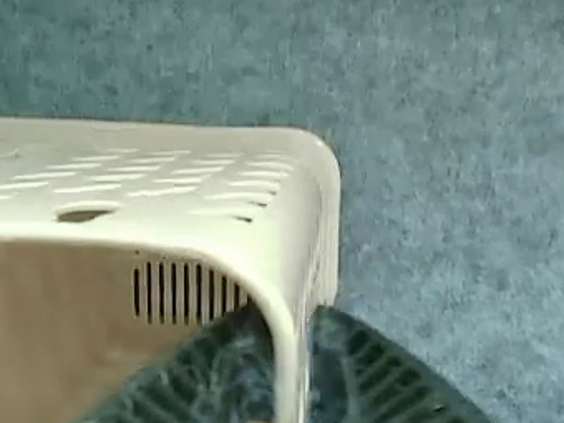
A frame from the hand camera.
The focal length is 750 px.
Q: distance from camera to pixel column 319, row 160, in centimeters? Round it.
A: 28
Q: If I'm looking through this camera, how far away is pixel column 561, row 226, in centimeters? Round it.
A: 27
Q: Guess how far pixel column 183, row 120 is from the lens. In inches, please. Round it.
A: 11
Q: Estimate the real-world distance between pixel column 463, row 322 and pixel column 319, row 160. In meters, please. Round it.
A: 0.08
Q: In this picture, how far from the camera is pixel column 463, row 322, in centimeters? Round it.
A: 26
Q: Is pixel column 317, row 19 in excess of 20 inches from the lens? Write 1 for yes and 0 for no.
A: 0
